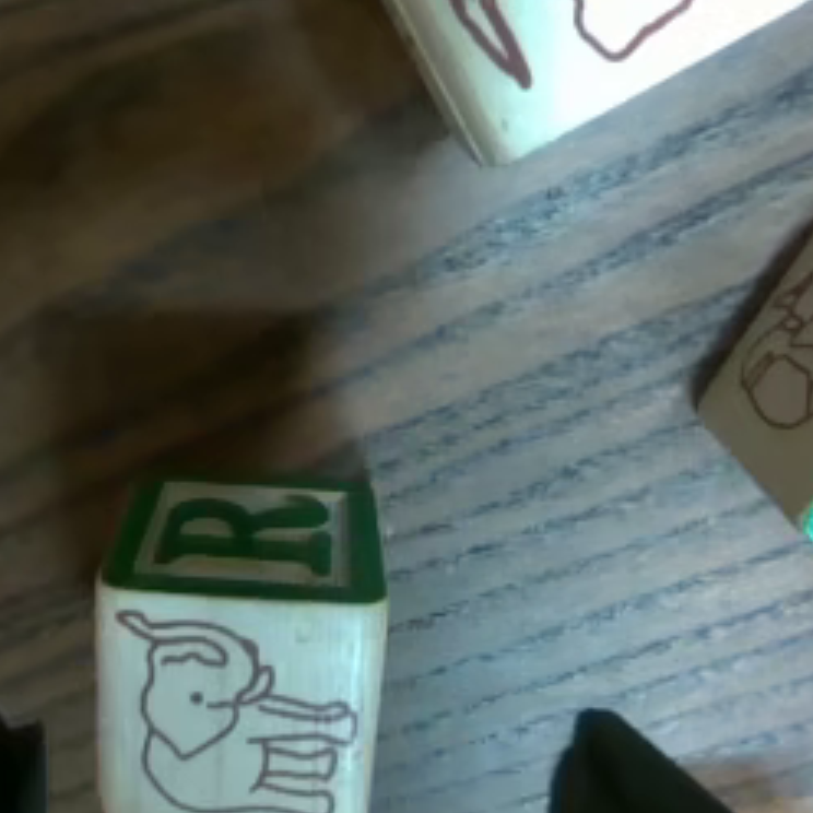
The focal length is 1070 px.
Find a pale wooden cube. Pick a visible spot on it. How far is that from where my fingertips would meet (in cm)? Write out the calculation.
Where the fingertips would meet: at (251, 770), depth ~ 9.5 cm
Pale wooden cube: at (240, 581), depth ~ 10.9 cm
Ahead = object depth - fingertip depth = 10.9 - 9.5 = 1.4 cm
Right of the fingertips ~ -0.1 cm
Down from the fingertips ~ -1.5 cm
Distance = sqrt(ahead**2 + right**2 + down**2) = sqrt(1.4**2 + (-0.1)**2 + (-1.5)**2) = 2.1 cm
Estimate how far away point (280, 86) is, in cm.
11.9
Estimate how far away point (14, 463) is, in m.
0.136
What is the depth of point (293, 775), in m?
0.113
